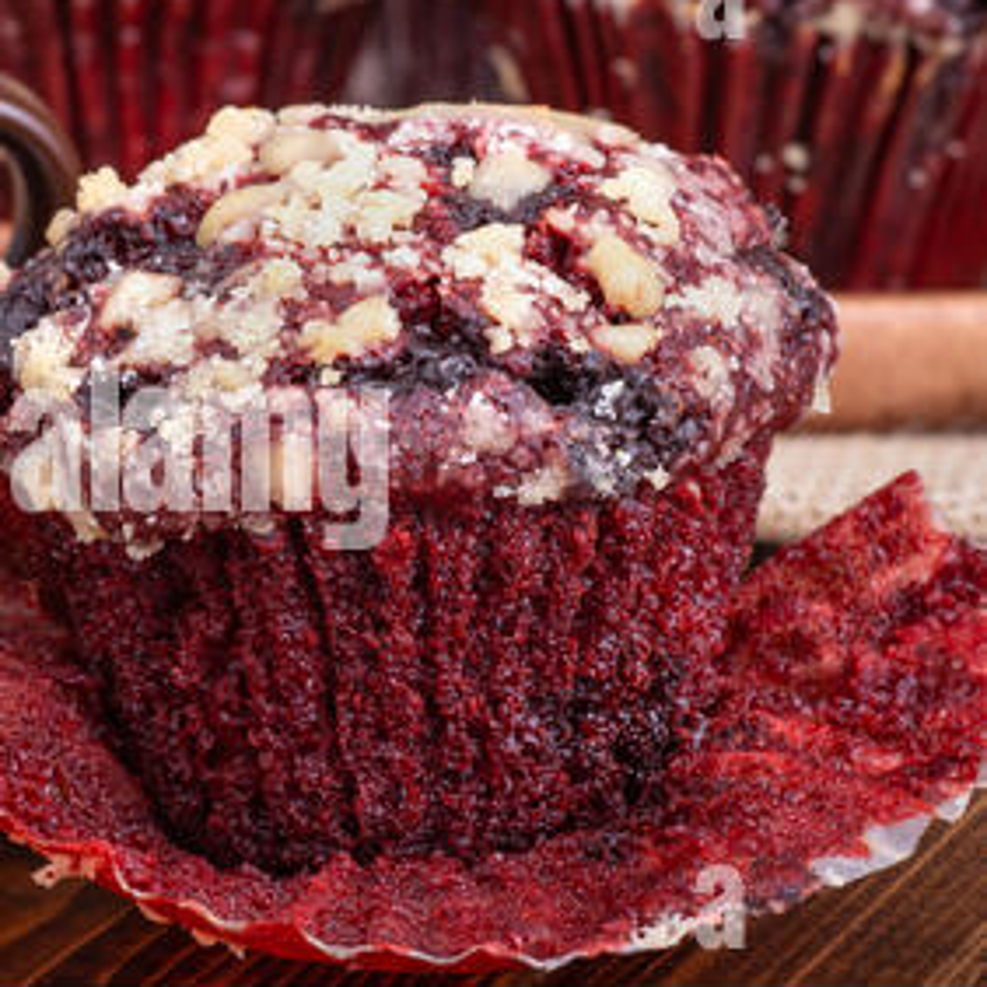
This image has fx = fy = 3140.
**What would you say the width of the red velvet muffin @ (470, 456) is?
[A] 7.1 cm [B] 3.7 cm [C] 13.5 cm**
[A] 7.1 cm

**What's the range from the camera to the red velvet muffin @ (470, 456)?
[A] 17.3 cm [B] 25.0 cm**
[B] 25.0 cm

